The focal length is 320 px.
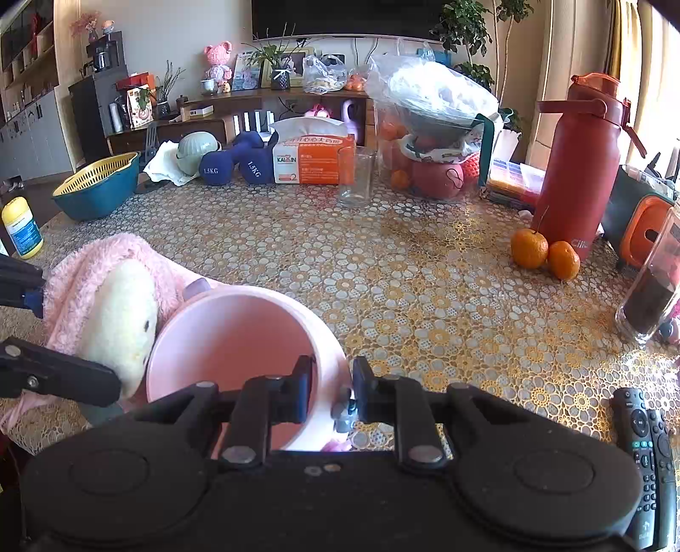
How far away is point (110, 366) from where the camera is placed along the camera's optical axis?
101 millimetres

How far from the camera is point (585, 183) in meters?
0.282

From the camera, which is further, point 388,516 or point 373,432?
point 373,432

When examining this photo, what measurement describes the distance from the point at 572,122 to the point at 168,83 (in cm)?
252.4

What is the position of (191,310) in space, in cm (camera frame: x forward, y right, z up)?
(13.9, -6.8, -1.0)

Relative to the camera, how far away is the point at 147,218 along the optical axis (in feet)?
1.443

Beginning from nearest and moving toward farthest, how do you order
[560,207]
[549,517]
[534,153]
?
[549,517] < [560,207] < [534,153]

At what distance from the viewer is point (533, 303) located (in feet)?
0.985

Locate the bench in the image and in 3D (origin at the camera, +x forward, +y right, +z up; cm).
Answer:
(425, 263), at (34.8, 10.3, 3.0)

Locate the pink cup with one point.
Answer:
(238, 336)

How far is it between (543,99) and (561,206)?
4.531 feet

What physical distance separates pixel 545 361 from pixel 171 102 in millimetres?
2616

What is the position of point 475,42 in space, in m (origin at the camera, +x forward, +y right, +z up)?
(1.101, 0.704, 1.238)

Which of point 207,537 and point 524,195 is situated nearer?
point 207,537

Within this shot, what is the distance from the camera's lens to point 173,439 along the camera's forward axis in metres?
0.056

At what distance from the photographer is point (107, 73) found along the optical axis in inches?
60.14

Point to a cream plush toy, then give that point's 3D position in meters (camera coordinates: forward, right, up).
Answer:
(123,319), at (0.104, -0.083, -0.011)

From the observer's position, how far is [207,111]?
5.406ft

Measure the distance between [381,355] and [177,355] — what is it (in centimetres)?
16.6

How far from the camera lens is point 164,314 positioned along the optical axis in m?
0.136
